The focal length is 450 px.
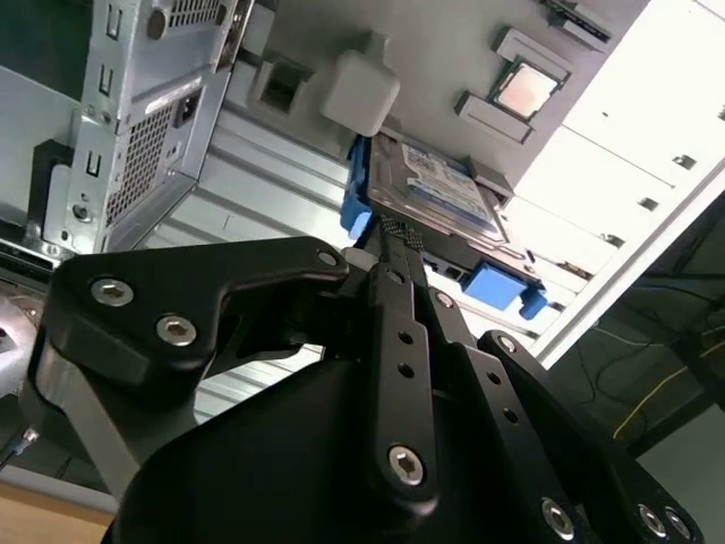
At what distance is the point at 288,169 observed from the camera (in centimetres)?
37.1

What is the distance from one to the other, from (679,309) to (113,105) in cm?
165.4

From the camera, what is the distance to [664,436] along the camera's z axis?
169.3 cm

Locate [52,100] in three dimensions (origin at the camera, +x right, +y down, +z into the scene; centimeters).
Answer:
(-13.3, -7.3, 19.1)

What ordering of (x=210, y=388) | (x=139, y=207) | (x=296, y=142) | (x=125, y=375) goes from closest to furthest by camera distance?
(x=125, y=375) → (x=139, y=207) → (x=296, y=142) → (x=210, y=388)

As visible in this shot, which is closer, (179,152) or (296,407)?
(296,407)

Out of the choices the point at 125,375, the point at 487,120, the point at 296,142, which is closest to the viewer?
the point at 125,375

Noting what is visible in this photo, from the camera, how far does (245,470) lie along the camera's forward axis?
0.060 m

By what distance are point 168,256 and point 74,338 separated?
0.024m

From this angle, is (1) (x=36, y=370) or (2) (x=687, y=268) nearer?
(1) (x=36, y=370)

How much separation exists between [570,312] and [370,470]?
426 millimetres

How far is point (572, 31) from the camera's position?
0.924 feet

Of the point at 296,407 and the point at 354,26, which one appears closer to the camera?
the point at 296,407

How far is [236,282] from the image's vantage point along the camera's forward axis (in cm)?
8.9

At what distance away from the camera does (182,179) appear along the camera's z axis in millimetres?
355

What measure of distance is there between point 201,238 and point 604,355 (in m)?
1.523

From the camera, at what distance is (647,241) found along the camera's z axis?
39.1 centimetres

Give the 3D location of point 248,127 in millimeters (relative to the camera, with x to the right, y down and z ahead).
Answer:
(-88, -112, 353)

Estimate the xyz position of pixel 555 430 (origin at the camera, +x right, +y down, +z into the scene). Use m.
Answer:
(0.042, 0.035, 0.097)

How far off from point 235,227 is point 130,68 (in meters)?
0.235

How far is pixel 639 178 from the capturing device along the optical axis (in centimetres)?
36.2

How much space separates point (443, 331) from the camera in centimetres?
11.1

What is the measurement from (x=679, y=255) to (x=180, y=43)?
1.465 m
